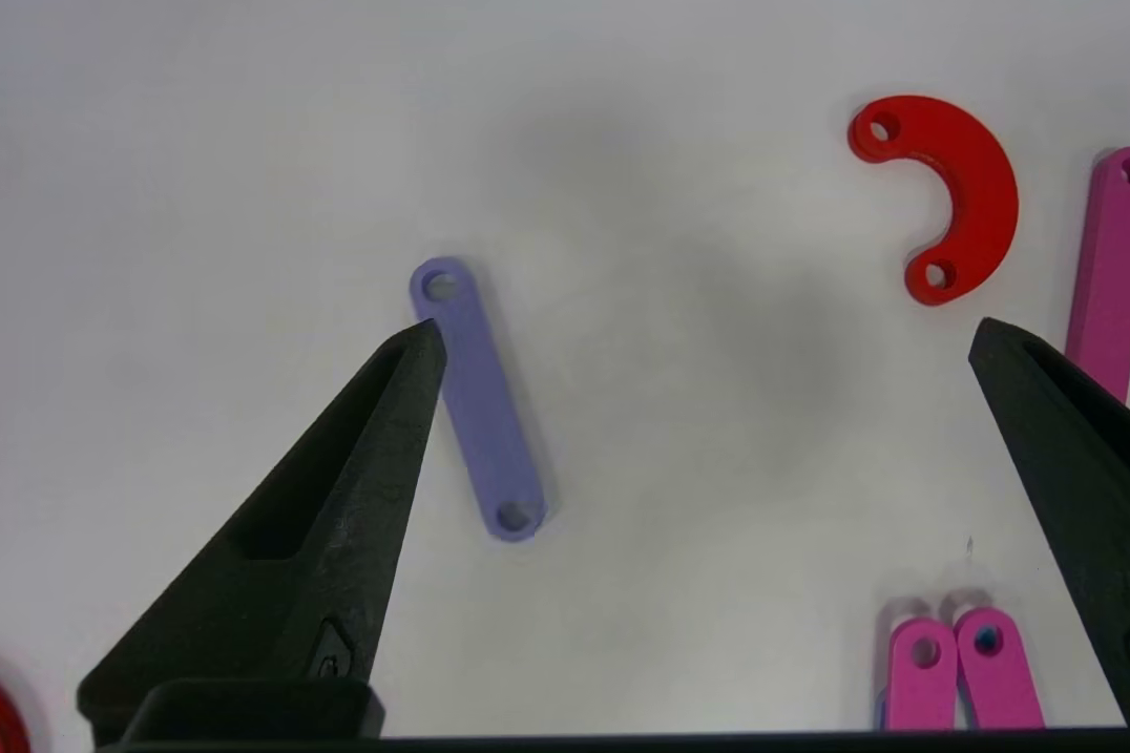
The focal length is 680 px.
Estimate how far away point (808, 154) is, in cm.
22.2
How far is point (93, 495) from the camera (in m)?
0.199
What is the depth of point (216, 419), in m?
0.203
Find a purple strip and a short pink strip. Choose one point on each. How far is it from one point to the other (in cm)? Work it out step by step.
Purple strip: at (479, 400), depth ≈ 20.1 cm
Short pink strip: at (1110, 271), depth ≈ 21.8 cm
Gap in the image plane ≈ 20.4 cm
Depth gap = 21.8 − 20.1 = 1.7 cm
Straight-line distance = √(gap in the image plane² + depth gap²) = √(20.4² + 1.7²) = 20.5 cm
